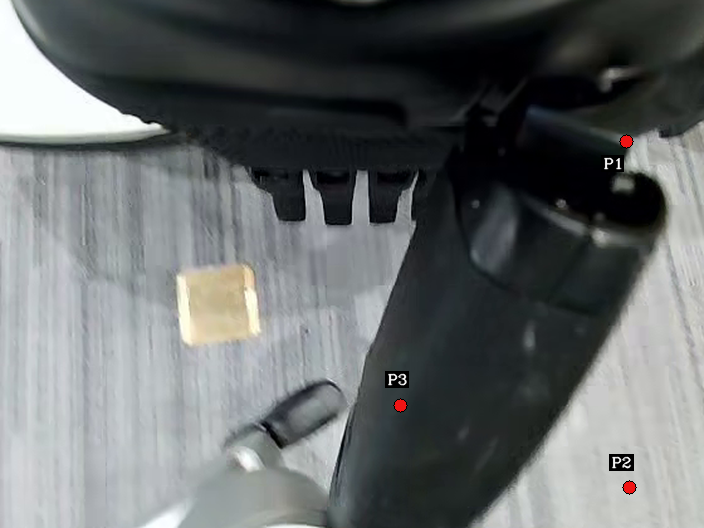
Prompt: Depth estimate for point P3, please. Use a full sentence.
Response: Looking through the camera, point P3 is about 6.5 centimetres away.

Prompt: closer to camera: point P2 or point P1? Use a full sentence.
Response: Of point P2 and point P1, the one in front from the camera's view is point P1.

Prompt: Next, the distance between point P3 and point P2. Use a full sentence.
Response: The straight-line distance between point P3 and point P2 is 73.5 centimetres.

